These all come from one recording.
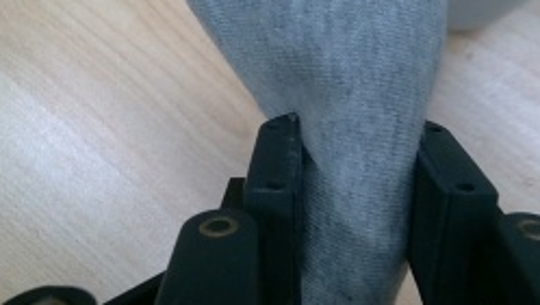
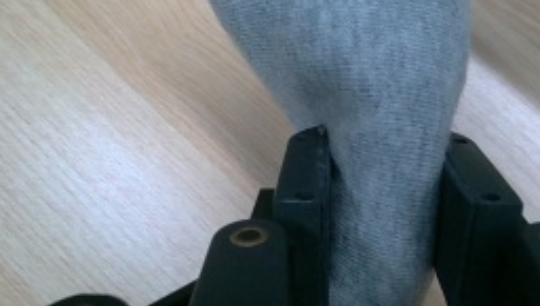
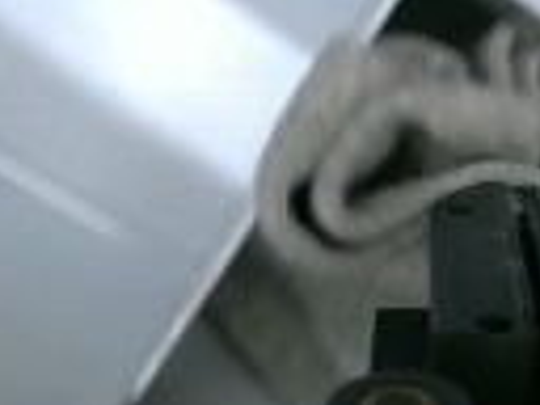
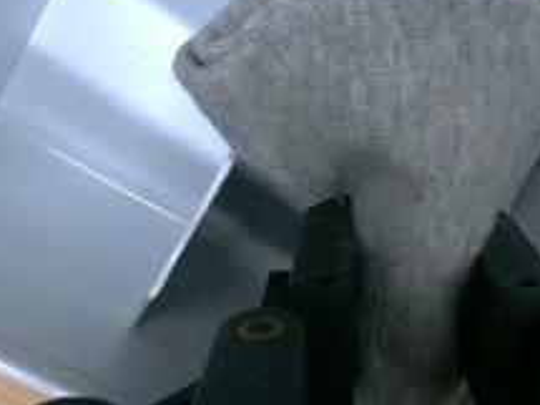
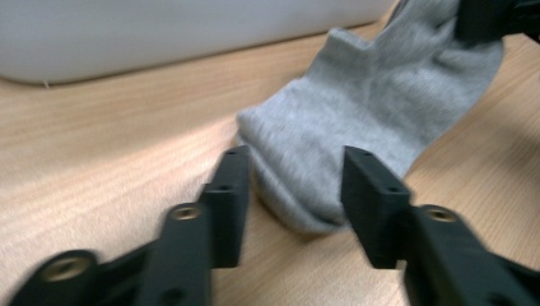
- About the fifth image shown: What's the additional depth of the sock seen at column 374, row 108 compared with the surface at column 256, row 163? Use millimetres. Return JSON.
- {"result_mm": 45}
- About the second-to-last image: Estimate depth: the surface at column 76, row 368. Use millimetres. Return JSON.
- {"result_mm": 88}
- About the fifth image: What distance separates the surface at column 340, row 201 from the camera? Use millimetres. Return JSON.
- {"result_mm": 96}
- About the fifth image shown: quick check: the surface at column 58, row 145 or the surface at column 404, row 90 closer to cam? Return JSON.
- {"result": "surface at column 58, row 145"}
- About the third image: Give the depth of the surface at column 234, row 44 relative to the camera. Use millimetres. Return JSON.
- {"result_mm": 167}
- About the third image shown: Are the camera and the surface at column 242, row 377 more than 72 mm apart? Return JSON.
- {"result": true}
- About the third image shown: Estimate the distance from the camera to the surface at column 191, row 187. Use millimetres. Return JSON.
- {"result_mm": 172}
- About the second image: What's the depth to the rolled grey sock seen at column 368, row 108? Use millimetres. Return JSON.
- {"result_mm": 80}
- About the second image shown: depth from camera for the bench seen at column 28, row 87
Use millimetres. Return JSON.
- {"result_mm": 151}
